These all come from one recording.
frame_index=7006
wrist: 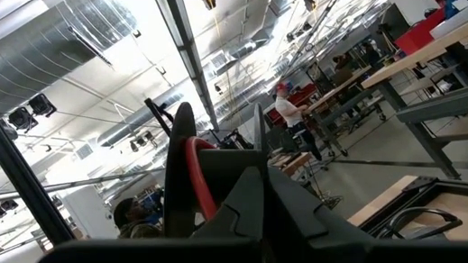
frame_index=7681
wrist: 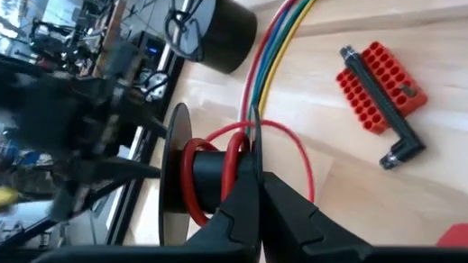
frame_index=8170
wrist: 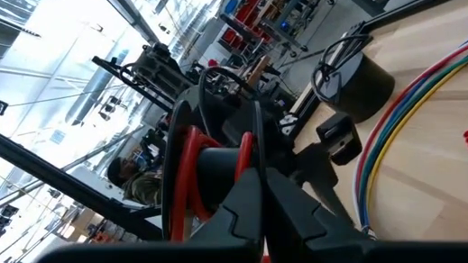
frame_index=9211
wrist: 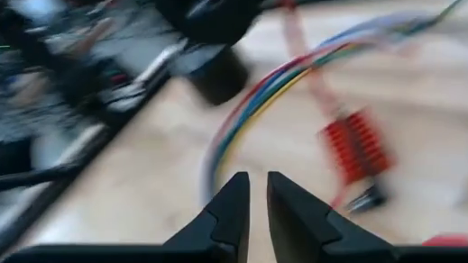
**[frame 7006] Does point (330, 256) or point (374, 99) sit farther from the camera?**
Point (374, 99).

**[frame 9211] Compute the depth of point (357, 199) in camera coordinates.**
Approx. 0.8 feet.

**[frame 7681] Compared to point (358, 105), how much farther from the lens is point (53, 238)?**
Approx. 15.4 feet.

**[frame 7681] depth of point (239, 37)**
Approx. 1.3 feet.

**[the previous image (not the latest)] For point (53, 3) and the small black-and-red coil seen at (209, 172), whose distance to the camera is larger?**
Point (53, 3).

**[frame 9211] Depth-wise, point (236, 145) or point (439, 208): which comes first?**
Point (439, 208).

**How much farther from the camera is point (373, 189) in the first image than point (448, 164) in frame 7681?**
9.0 feet.

